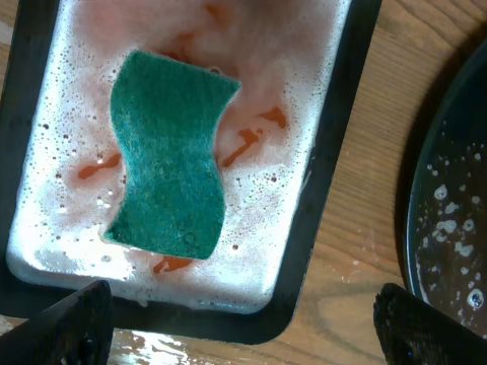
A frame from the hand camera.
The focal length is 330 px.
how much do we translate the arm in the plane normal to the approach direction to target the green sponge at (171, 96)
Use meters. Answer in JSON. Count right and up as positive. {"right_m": -0.042, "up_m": 0.033}
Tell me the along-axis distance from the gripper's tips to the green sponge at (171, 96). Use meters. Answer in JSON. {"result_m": 0.124}
